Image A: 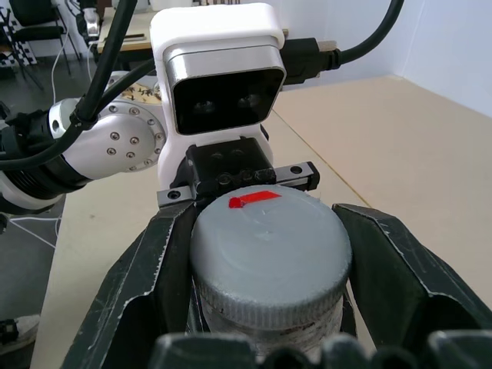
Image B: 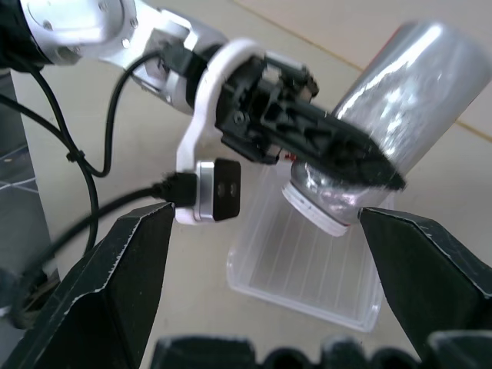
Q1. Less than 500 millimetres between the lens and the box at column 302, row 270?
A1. Yep.

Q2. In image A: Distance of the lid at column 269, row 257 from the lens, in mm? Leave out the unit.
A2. 83

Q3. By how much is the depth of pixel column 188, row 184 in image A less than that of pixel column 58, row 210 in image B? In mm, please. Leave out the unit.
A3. 174

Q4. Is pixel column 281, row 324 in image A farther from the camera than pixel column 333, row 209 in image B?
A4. Nope.

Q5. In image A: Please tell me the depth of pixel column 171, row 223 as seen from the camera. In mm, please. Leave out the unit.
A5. 78

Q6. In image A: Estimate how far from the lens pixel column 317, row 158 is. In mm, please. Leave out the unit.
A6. 495

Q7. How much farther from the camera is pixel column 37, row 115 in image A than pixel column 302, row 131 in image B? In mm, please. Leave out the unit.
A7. 50

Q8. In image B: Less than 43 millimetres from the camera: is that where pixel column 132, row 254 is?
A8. Nope.

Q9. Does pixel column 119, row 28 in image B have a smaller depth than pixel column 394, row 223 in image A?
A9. Nope.

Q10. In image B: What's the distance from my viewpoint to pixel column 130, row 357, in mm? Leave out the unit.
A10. 64

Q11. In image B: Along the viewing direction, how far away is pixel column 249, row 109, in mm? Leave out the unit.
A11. 164

